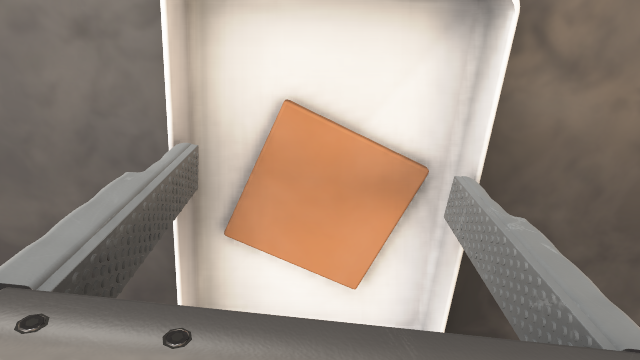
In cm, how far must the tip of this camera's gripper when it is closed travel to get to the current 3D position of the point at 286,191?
3.7

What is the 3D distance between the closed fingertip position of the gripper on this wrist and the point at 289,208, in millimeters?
42

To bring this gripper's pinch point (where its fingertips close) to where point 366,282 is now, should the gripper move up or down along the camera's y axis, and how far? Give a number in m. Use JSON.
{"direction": "down", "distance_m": 0.067}

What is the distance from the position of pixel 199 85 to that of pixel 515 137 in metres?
0.183

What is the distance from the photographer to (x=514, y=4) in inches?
7.06

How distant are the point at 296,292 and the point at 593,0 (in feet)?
0.785

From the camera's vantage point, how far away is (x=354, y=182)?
0.235 metres

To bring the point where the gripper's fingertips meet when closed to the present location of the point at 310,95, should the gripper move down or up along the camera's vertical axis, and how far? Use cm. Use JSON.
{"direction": "up", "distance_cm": 4.8}

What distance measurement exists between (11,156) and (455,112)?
0.262 meters

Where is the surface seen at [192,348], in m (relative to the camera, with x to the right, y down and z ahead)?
(-0.021, 0.028, 0.067)

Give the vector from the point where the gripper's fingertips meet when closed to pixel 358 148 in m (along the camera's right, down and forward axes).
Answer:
(0.019, -0.019, 0.019)

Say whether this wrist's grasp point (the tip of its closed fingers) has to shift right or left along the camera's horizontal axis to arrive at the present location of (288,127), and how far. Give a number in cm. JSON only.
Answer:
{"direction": "left", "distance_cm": 2.0}

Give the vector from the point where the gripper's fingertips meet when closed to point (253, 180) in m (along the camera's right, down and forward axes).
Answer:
(-0.041, -0.001, 0.026)

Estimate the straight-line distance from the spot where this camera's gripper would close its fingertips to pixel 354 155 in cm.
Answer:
3.0

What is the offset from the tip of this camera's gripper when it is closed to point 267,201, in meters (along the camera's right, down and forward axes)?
(-0.034, 0.012, 0.031)

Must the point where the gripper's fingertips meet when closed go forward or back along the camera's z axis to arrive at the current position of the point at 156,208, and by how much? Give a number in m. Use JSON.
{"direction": "back", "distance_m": 0.058}

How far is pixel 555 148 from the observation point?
239mm

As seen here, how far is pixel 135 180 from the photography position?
151 mm

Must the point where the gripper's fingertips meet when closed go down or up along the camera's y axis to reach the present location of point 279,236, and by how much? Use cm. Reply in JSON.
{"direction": "down", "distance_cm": 3.3}

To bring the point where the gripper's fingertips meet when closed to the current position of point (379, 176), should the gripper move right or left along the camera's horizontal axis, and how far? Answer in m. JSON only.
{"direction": "right", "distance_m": 0.032}
